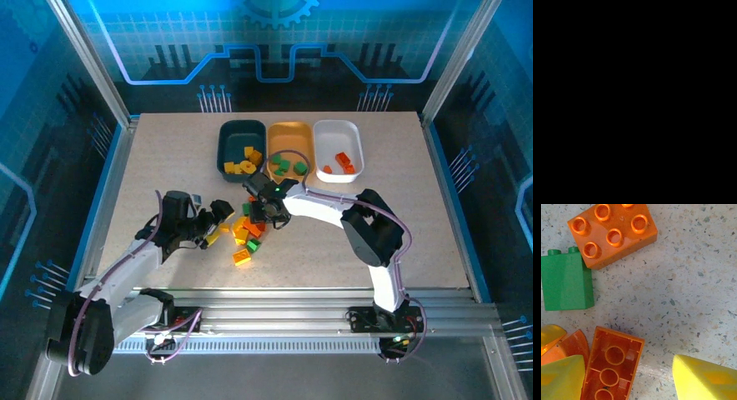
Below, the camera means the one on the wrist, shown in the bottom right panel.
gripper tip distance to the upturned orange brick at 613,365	1.5 cm
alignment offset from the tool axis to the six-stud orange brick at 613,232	0.9 cm to the left; 6.8 cm up
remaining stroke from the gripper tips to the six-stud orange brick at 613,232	3.3 cm
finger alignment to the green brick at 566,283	4.2 cm to the left; 3.7 cm up
